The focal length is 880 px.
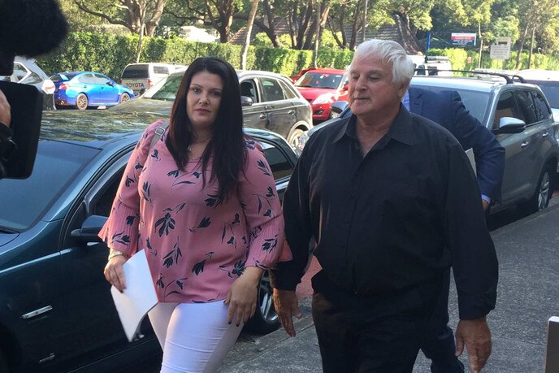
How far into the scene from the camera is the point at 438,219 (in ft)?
10.8

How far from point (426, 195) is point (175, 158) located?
0.95 m

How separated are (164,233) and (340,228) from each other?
2.16ft

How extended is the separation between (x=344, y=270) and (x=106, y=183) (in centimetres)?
203

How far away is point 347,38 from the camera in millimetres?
69220

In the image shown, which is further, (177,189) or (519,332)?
(519,332)

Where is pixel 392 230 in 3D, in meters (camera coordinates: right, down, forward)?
(0.41, 0.16, 3.21)

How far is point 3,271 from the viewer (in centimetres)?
415

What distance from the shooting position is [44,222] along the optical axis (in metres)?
4.51

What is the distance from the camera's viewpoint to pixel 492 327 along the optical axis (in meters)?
6.15

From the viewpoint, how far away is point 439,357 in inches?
168

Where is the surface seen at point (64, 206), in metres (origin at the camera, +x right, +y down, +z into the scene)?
(-1.14, 0.11, 4.62)

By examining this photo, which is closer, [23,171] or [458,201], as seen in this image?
[23,171]

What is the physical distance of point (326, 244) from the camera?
3.33 metres

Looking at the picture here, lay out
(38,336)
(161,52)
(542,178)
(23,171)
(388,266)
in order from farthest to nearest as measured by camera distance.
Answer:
(161,52)
(542,178)
(38,336)
(388,266)
(23,171)

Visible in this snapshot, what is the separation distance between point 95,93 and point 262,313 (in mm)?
23864

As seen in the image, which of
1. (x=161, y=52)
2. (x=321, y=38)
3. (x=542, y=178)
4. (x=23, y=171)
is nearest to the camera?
(x=23, y=171)

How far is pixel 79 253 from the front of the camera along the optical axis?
4.55m

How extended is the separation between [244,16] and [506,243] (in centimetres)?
3764

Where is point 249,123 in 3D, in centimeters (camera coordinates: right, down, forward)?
(-48, -99, 1373)

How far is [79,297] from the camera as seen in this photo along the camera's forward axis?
177 inches

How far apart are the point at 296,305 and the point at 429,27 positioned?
171 feet

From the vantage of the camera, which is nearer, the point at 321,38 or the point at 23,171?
the point at 23,171
